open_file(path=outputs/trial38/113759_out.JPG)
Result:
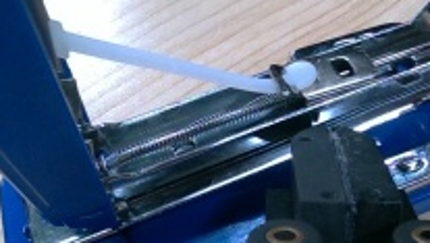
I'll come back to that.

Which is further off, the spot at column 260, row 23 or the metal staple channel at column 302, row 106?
the spot at column 260, row 23
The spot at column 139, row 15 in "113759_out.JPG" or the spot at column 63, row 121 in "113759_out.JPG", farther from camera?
the spot at column 139, row 15 in "113759_out.JPG"
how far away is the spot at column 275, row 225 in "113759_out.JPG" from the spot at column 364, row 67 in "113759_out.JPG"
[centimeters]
6.1 cm
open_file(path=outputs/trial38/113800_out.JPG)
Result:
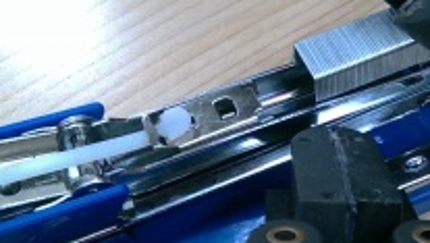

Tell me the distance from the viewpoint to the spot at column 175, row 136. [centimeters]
9.7 cm
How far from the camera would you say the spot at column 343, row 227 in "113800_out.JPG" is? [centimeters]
5.9 cm
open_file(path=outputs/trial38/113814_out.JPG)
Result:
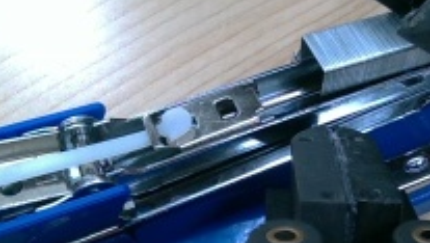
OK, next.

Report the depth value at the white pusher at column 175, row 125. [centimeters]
9.8 cm
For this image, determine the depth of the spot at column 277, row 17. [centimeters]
16.9 cm
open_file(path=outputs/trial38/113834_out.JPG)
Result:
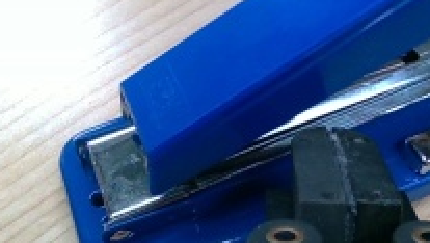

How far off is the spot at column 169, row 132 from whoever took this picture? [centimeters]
9.2 cm
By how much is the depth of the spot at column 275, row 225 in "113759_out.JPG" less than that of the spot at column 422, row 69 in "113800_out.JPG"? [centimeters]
5.0 cm
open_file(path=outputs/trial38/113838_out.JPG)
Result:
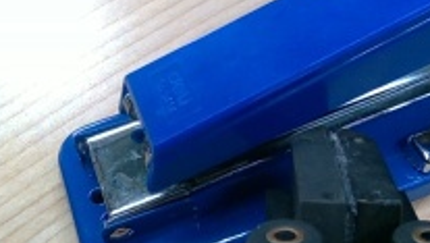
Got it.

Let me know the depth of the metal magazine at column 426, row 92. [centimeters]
11.9 cm
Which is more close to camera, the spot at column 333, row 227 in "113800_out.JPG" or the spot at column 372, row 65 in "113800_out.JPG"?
the spot at column 333, row 227 in "113800_out.JPG"
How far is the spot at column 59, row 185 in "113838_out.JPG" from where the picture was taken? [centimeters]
12.9 cm
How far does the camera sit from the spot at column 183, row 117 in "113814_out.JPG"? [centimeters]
9.9 cm
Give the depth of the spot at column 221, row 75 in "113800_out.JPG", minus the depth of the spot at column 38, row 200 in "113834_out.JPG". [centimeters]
2.4 cm
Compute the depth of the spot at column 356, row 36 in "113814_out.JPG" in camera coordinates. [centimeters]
10.2 cm
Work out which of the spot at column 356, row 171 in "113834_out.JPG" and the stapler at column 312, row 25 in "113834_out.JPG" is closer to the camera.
the spot at column 356, row 171 in "113834_out.JPG"
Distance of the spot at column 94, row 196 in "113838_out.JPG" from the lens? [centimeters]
11.3 cm
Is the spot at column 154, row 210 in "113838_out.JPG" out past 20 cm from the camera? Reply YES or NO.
NO
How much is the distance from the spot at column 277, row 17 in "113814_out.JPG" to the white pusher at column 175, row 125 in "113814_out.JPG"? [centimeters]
8.7 cm
